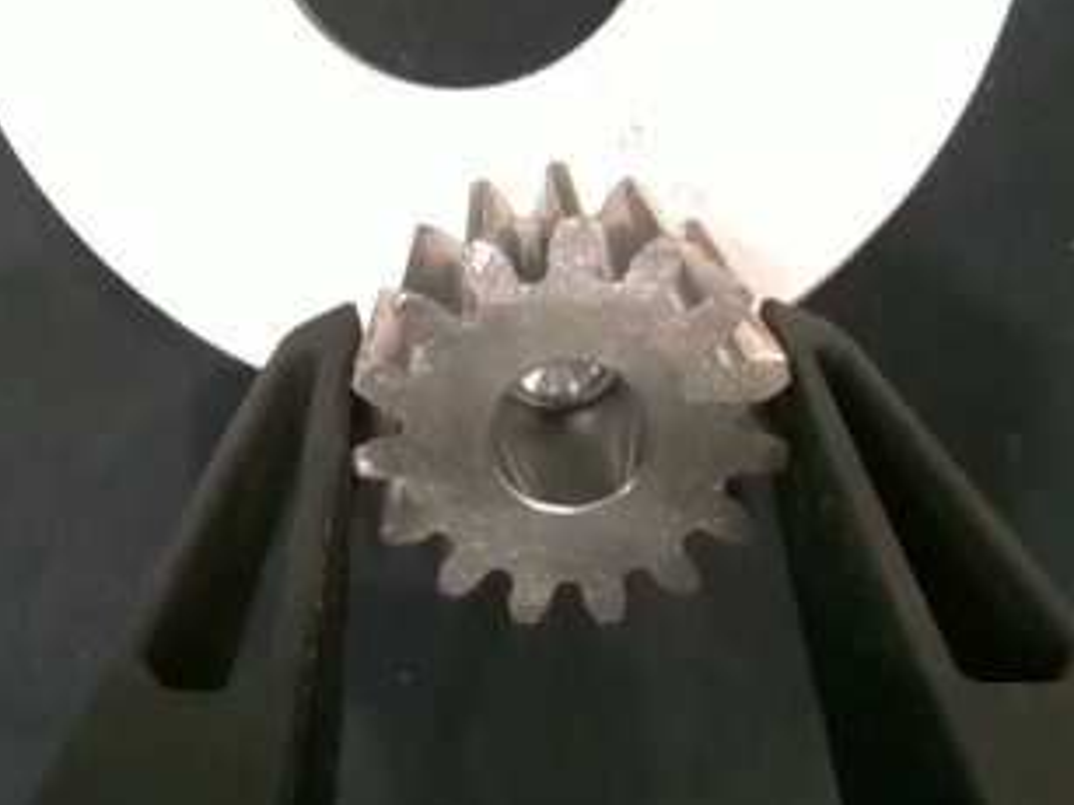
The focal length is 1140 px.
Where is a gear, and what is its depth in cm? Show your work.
Position in the image: (624, 425)
Endpoints: (490, 571), (660, 214)
Span in pixels = sqrt((660 - 490)**2 + (571 - 214)**2) = 395 px
True span ~ 3.8 cm
Distance = focal length * true span / span in pixels = 1140 * 3.8 / 395 = 11.0 cm
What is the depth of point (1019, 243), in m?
0.151
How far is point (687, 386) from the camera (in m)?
0.104
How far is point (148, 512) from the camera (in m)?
0.178
